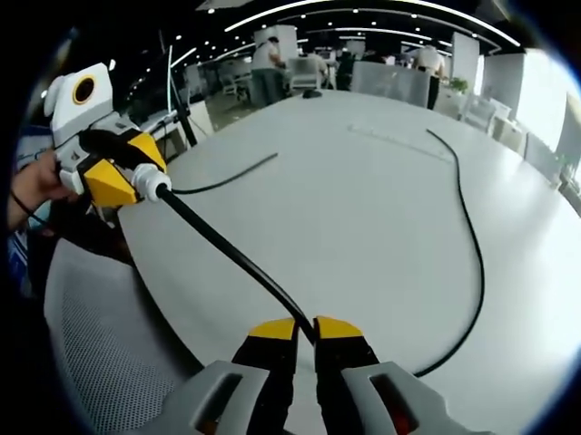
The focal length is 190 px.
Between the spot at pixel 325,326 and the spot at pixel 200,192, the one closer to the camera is the spot at pixel 325,326.
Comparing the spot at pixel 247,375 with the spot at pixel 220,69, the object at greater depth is the spot at pixel 220,69.
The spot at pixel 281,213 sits 0.287 meters from the camera.
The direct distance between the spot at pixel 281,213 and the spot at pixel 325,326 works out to 0.213 meters.
